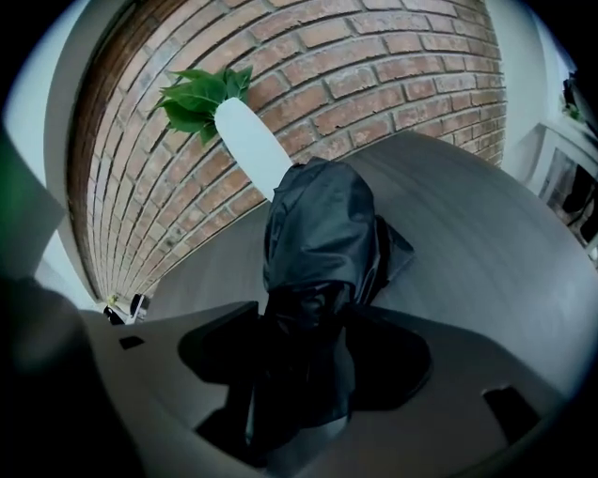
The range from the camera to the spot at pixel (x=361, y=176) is 23 cm.
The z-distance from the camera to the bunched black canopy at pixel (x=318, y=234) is 9 cm.
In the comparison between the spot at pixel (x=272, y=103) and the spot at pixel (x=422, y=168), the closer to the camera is the spot at pixel (x=422, y=168).
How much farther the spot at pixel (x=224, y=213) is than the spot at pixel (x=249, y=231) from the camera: 7 cm.
